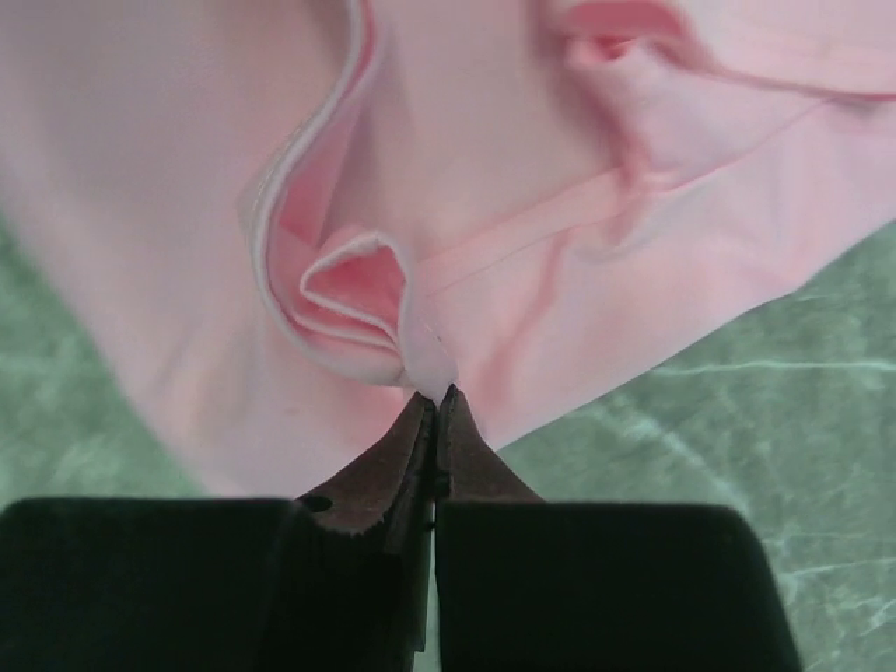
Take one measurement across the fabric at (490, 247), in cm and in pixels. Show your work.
True size ≈ 31.7 cm
Endpoints: (28, 247), (847, 247)
Apparent size = 847 - 28 = 819 px
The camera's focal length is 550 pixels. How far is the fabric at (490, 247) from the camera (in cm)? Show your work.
Depth = focal length * true size / apparent size = 550 * 31.7 / 819 = 21.3 cm
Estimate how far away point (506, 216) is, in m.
0.209
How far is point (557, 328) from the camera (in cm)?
21.7
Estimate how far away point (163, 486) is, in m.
0.219
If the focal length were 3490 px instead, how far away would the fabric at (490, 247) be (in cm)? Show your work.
Depth = focal length * true size / apparent size = 3490 * 31.7 / 819 = 135.1 cm
